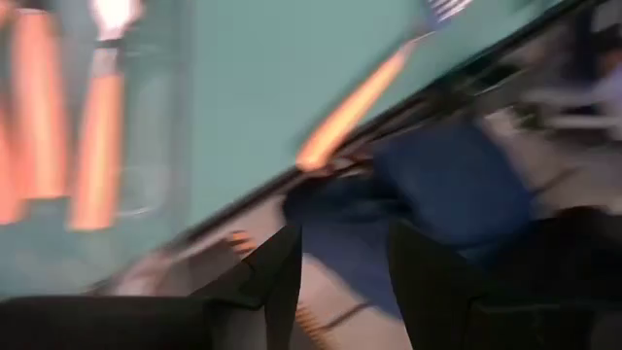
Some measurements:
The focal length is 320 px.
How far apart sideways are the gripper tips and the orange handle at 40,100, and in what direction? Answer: Left: 0.167m
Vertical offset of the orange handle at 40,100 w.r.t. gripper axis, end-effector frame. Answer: Up: 0.036m
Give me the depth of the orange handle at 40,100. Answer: Approximately 0.178m
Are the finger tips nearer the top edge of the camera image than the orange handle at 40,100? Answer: No
